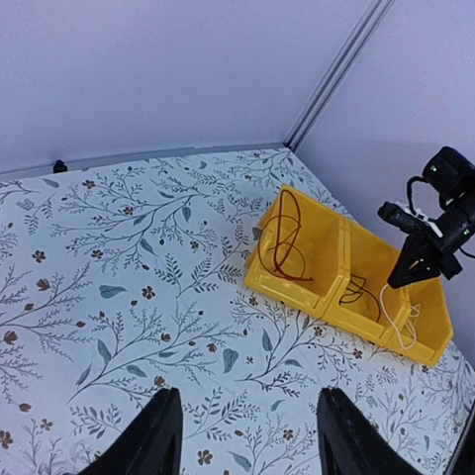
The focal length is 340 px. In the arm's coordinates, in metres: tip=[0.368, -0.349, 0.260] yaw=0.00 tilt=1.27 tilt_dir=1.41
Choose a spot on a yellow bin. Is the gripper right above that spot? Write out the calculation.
Yellow bin: pixel (322, 257)
Spot straight below the gripper: (130, 459)
Offset right in the picture ~ 0.231 m
Offset up in the picture ~ 0.310 m
Picture right, in the arm's axes = (cos(yaw), sin(yaw)) = (cos(0.00), sin(0.00)) = (1.000, 0.000)
Picture up, in the arm's axes = (-sin(yaw), cos(yaw)) = (0.000, 1.000)
Move = offset right * picture right + offset up * picture up = 0.231 * (1.000, 0.000) + 0.310 * (0.000, 1.000) = (0.231, 0.310) m
Target = tip + move = (0.368, -0.349) + (0.231, 0.310) = (0.599, -0.039) m
Length of the move = sqrt(0.231**2 + 0.310**2) = 0.387 m
Lined up (within 0.02 m)? 0.387 >= 0.02, so no
